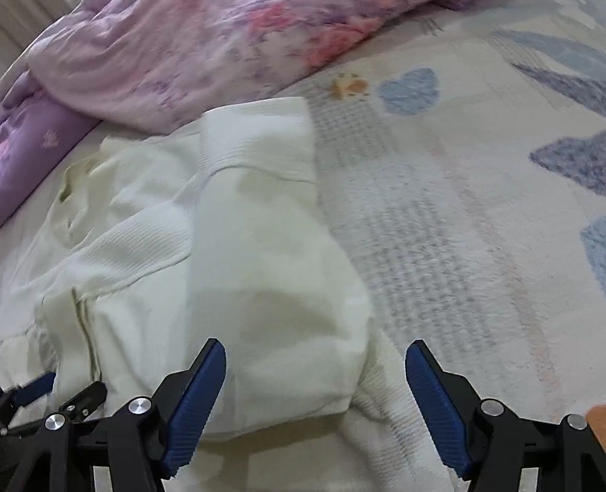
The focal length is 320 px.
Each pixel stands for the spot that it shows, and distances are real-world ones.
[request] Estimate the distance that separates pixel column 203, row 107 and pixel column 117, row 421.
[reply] They're about 13.9 inches apart.
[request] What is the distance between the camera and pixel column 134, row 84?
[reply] It's roughly 13.9 inches from the lens.
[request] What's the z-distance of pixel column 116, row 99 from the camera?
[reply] Maybe 14.0 inches.
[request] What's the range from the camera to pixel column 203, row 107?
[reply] That's 13.4 inches.
